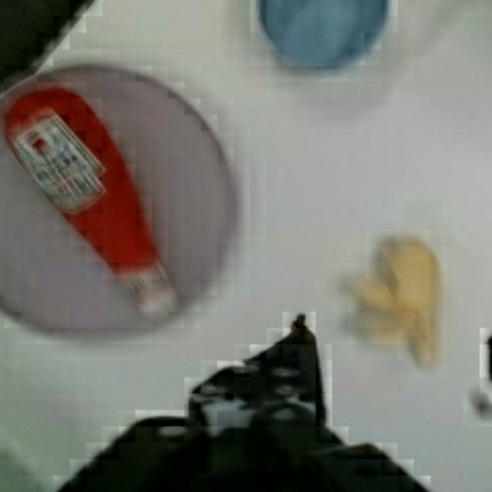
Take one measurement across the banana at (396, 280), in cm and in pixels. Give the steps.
Real size ≈ 9.2 cm
Opposite edges: (394, 342), (398, 239)
Size in the image = √((398 − 394)² + (342 − 239)²) = 103 px
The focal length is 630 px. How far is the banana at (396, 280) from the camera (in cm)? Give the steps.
Depth = focal length × real size ÷ size in the image = 630 × 9.2 ÷ 103 = 56.3 cm
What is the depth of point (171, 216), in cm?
56.5
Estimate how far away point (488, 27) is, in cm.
56.7
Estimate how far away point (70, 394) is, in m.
0.572
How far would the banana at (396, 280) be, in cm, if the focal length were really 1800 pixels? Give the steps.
Depth = focal length × real size ÷ size in the image = 1800 × 9.2 ÷ 103 = 160.8 cm
